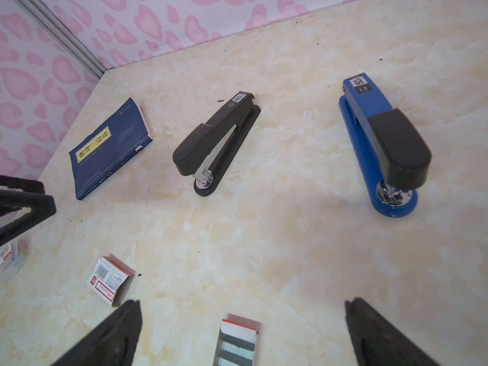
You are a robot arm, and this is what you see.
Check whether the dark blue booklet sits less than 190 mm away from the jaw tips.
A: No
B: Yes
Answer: A: No
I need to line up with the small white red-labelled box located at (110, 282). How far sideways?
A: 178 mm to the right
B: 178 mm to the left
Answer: B: 178 mm to the left
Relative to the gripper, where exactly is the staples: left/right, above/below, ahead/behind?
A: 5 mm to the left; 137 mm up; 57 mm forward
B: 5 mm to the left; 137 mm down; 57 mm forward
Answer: B: 5 mm to the left; 137 mm down; 57 mm forward
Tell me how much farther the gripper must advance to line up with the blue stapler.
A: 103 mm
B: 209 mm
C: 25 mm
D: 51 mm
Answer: A: 103 mm
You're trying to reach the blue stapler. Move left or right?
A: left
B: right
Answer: B: right
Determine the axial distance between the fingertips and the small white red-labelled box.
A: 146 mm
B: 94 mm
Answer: A: 146 mm
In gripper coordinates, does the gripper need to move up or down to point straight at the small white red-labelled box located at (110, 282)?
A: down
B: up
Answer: A: down
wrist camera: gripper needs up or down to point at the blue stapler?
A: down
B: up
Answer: B: up
